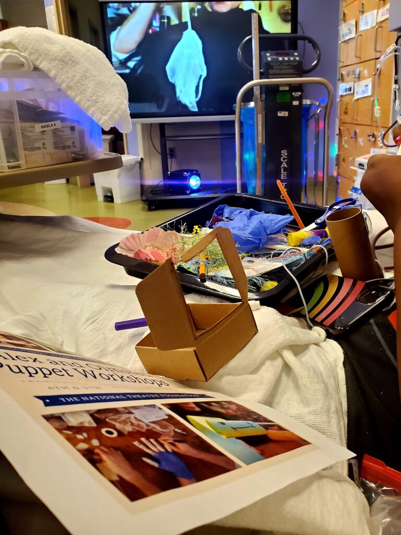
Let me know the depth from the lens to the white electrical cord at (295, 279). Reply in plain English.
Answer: The depth of the white electrical cord at (295, 279) is 0.863 metres.
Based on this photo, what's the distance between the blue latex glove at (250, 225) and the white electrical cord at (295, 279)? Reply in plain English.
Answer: The actual distance between the blue latex glove at (250, 225) and the white electrical cord at (295, 279) is close to 0.225 metres.
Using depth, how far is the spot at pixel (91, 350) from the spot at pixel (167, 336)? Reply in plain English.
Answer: The spot at pixel (91, 350) and the spot at pixel (167, 336) are 0.159 metres apart.
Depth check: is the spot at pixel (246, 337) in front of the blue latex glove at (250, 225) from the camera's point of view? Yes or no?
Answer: Yes
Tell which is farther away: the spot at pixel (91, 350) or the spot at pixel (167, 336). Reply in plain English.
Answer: From the camera's viewpoint, the farther of the spot at pixel (91, 350) and the spot at pixel (167, 336) is the spot at pixel (91, 350).
